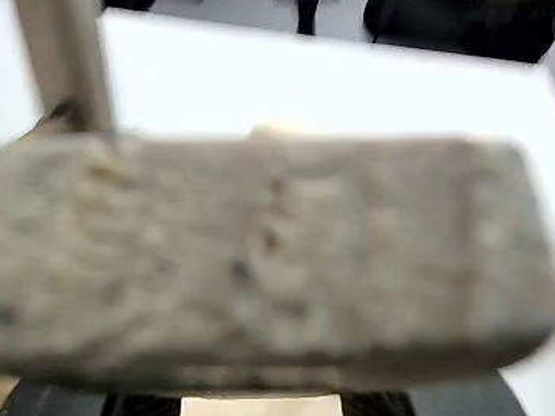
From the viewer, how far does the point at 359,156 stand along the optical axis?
0.05 metres

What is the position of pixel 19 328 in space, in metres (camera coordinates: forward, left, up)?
(0.038, 0.022, -0.010)

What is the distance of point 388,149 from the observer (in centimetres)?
4.7

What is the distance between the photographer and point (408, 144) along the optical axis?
0.156ft

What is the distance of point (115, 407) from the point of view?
0.06 meters

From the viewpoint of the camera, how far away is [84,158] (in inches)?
1.78

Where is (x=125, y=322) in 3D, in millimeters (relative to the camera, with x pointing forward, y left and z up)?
(39, 13, -10)

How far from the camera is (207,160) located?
0.05m

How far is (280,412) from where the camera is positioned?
0.24m

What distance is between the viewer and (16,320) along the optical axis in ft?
0.12

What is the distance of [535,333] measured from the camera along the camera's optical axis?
42 mm

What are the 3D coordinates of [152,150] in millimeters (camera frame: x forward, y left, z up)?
(47, 13, 6)
